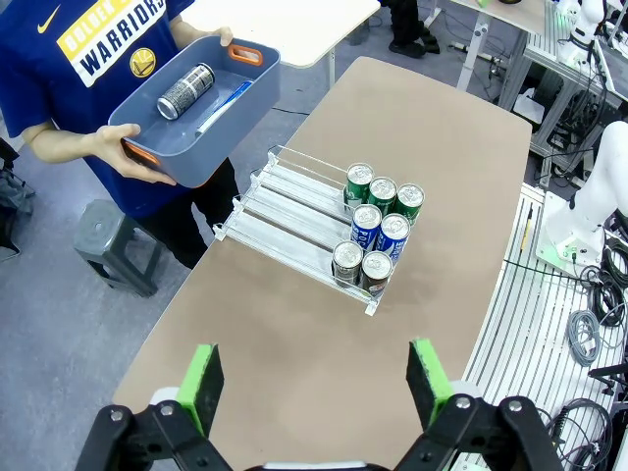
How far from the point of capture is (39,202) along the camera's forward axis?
1917mm

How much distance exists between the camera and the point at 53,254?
173.5 centimetres

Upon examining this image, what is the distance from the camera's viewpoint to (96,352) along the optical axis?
4.877 feet

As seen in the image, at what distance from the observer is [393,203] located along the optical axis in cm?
66.1

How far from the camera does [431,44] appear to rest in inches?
93.53

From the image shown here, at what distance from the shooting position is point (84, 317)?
5.142 ft

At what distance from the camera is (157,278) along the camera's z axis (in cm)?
167.0

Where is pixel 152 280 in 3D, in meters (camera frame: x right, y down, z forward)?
(-0.827, 0.214, 1.662)

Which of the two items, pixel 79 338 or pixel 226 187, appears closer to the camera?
pixel 226 187

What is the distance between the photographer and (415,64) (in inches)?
91.88

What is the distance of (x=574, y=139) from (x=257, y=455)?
2.28 metres

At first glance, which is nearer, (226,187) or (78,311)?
(226,187)

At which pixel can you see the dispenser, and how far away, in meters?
[286,210], 0.782 meters

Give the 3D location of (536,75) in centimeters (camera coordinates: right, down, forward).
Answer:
(150.9, -111.2, 189.9)

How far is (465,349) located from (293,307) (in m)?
0.36

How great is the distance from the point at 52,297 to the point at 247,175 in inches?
53.93

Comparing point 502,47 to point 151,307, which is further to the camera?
point 502,47

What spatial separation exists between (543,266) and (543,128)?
1.27 m
